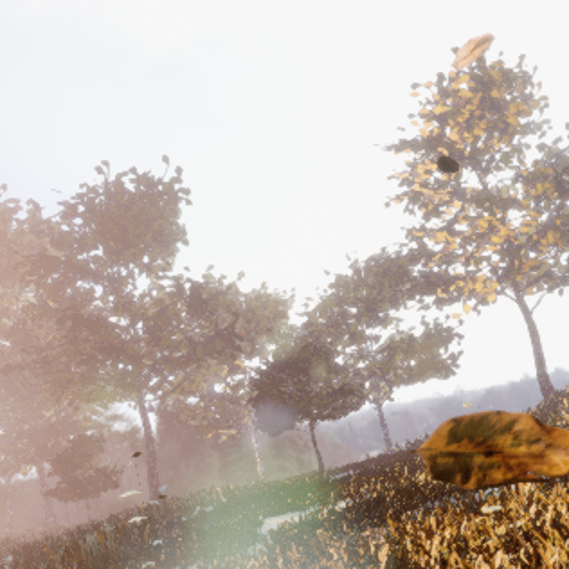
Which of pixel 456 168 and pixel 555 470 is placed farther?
pixel 456 168

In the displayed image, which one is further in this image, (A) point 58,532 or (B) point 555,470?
(A) point 58,532

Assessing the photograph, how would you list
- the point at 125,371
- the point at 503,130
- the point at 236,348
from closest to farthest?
the point at 125,371 → the point at 236,348 → the point at 503,130

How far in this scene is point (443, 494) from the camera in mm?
12131

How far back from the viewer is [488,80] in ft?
173

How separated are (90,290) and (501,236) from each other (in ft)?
114

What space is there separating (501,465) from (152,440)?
152ft

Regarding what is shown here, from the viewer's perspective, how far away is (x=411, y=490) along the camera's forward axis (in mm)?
12527

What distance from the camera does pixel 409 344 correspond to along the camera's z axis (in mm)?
49960

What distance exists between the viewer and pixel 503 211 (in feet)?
199

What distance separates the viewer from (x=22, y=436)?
56.7 m

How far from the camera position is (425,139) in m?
52.7

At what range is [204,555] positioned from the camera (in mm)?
11010

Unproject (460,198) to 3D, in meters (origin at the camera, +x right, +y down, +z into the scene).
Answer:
(16.34, -7.41, 56.18)

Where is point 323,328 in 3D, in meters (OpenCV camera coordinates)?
(3.48, 4.37, 52.40)

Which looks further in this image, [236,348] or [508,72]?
[508,72]

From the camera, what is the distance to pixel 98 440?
46727 mm

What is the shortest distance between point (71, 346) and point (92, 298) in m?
11.1

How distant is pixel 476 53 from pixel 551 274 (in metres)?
60.0

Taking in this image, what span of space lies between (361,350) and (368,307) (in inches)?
333

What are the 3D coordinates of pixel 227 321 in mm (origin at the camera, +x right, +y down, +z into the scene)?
(-5187, 3721, 52406)

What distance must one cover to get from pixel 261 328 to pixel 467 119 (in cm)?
2605

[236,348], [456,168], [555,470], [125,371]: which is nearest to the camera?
[555,470]
